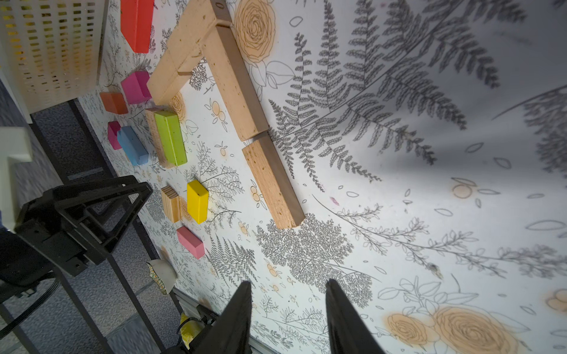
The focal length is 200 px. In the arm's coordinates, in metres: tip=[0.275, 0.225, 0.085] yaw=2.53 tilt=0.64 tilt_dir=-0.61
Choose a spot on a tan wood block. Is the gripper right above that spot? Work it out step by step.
Tan wood block: at (260, 154)
Spot straight below the gripper: (348, 212)
Error right in the picture ≈ -0.071 m
Error up in the picture ≈ 0.032 m
Picture right, in the arm's axes = (cos(yaw), sin(yaw)) = (cos(2.53), sin(2.53)) = (-0.819, 0.574)
Picture up, in the arm's axes = (-sin(yaw), cos(yaw)) = (-0.574, -0.819)
Move = error right · picture right + error up · picture up = -0.071 · (-0.819, 0.574) + 0.032 · (-0.574, -0.819) = (0.040, -0.067) m
New position = tip + move = (0.275, 0.225) + (0.040, -0.067) = (0.315, 0.158) m
Length of the move = √(0.040² + (-0.067)²) = 0.078 m
Lined up (within 0.02 m)? 0.078 ≥ 0.02, so no
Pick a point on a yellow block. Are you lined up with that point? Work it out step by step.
Yellow block: at (198, 194)
Spot straight below the gripper: (348, 212)
Error right in the picture ≈ -0.189 m
Error up in the picture ≈ -0.046 m (measured parallel to the ground, though from here the point appears above the landing spot)
Picture right, in the arm's axes = (cos(yaw), sin(yaw)) = (cos(2.53), sin(2.53)) = (-0.819, 0.574)
Picture up, in the arm's axes = (-sin(yaw), cos(yaw)) = (-0.574, -0.819)
Move = error right · picture right + error up · picture up = -0.189 · (-0.819, 0.574) + (-0.046) · (-0.574, -0.819) = (0.181, -0.071) m
New position = tip + move = (0.275, 0.225) + (0.181, -0.071) = (0.456, 0.154) m
Length of the move = √(0.181² + (-0.071)²) = 0.194 m
Lined up (within 0.02 m)? 0.194 ≥ 0.02, so no
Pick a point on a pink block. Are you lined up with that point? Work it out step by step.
Pink block: at (134, 84)
Spot straight below the gripper: (348, 212)
Error right in the picture ≈ -0.281 m
Error up in the picture ≈ 0.075 m
Picture right, in the arm's axes = (cos(yaw), sin(yaw)) = (cos(2.53), sin(2.53)) = (-0.819, 0.574)
Picture up, in the arm's axes = (-sin(yaw), cos(yaw)) = (-0.574, -0.819)
Move = error right · picture right + error up · picture up = -0.281 · (-0.819, 0.574) + 0.075 · (-0.574, -0.819) = (0.187, -0.223) m
New position = tip + move = (0.275, 0.225) + (0.187, -0.223) = (0.462, 0.002) m
Length of the move = √(0.187² + (-0.223)²) = 0.291 m
Lined up (within 0.02 m)? 0.291 ≥ 0.02, so no
